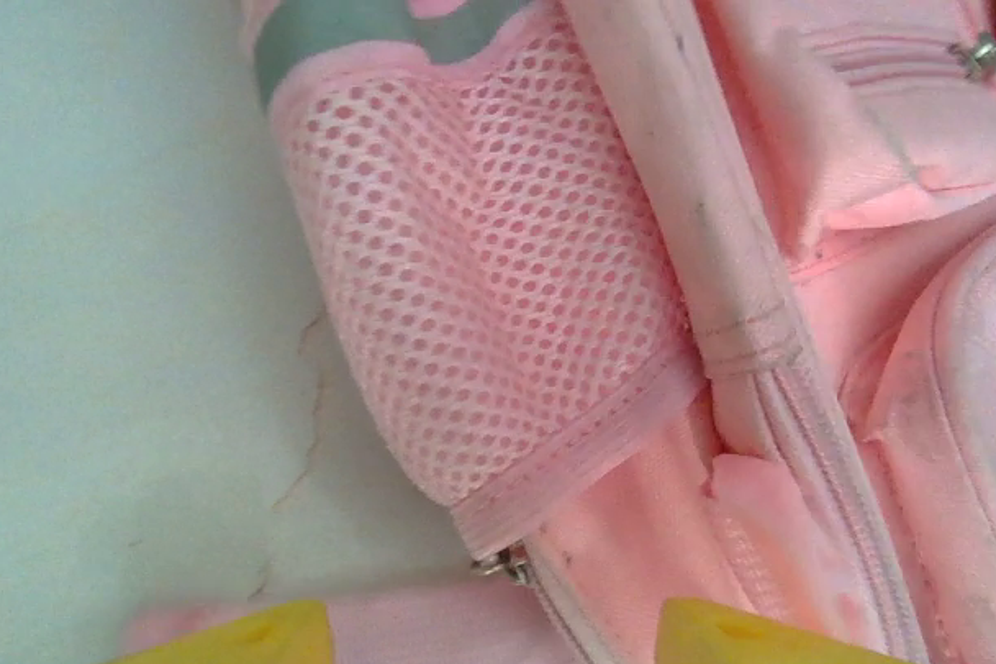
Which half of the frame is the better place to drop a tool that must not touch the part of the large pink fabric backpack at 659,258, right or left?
left
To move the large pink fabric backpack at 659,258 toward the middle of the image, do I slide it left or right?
left
